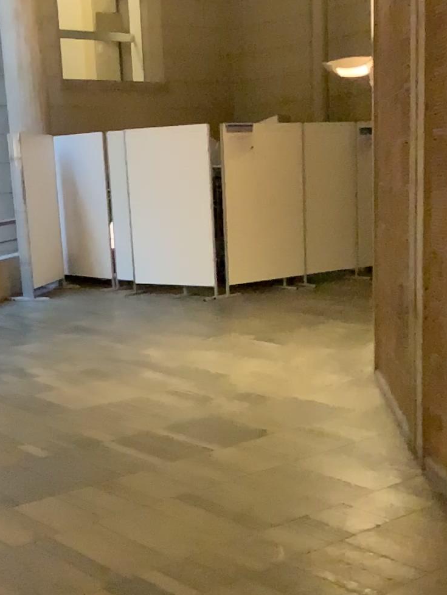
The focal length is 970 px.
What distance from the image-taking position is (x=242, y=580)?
3436 millimetres

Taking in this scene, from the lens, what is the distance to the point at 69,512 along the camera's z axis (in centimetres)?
422

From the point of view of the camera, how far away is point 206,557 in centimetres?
366

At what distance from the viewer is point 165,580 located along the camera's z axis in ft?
11.4

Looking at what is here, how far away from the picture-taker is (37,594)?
11.1 ft

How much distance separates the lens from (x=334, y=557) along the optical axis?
3.61 meters
